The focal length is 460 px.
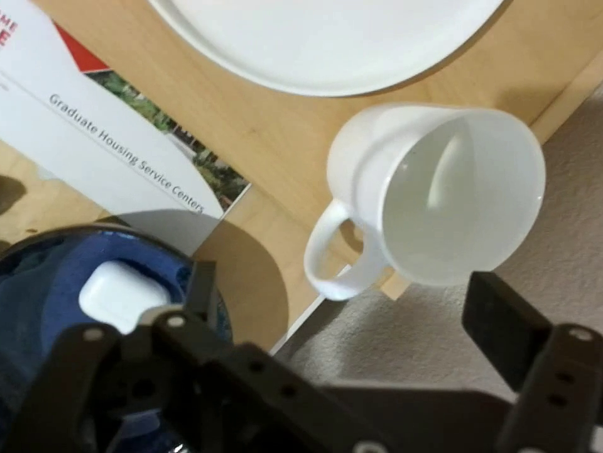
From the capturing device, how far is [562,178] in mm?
463

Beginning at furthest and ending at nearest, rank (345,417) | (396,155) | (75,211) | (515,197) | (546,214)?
1. (546,214)
2. (75,211)
3. (515,197)
4. (396,155)
5. (345,417)

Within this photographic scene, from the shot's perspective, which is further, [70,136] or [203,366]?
[70,136]

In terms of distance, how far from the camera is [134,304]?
0.318 metres

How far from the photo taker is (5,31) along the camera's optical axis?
265 mm

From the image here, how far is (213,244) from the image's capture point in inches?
13.93

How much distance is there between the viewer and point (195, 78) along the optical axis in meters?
0.278

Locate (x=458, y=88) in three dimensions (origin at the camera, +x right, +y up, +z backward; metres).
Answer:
(0.107, 0.095, -0.327)

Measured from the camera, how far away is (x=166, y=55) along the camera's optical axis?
0.268 metres

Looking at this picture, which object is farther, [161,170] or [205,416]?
[161,170]

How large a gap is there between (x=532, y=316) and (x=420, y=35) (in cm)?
22.4

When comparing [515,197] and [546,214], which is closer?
[515,197]

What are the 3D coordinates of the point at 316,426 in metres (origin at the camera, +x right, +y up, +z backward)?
(0.002, -0.032, -0.073)

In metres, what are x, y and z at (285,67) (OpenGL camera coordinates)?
(-0.010, 0.097, -0.283)

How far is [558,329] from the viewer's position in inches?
4.89

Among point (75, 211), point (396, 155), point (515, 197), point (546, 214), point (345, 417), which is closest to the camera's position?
point (345, 417)

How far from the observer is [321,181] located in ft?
1.069

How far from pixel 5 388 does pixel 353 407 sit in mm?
325

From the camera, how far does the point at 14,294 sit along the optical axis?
302mm

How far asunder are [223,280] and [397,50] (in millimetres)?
210

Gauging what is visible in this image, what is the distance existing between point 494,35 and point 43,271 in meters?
0.346

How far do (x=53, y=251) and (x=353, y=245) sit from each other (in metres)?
0.213

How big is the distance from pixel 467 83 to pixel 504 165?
89 millimetres
